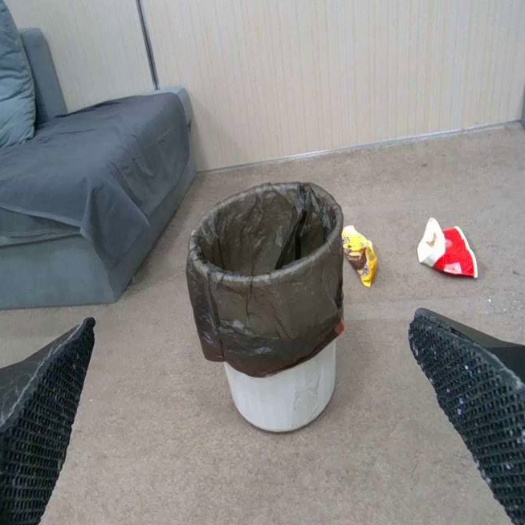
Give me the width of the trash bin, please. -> 22.7 centimeters
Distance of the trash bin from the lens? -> 55.2 centimeters
